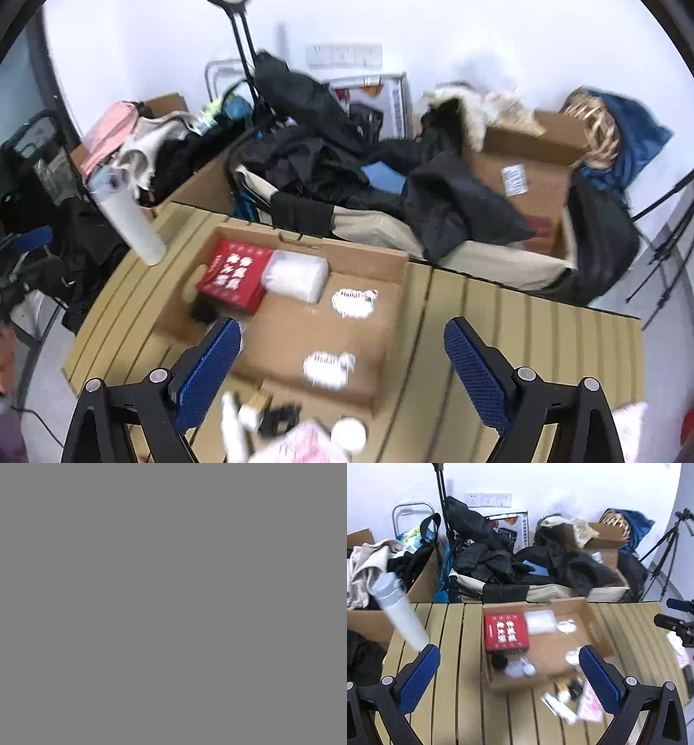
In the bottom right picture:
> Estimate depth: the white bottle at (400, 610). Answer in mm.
~260 millimetres
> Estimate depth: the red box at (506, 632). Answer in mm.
~406 millimetres
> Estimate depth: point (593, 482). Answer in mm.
~664 millimetres
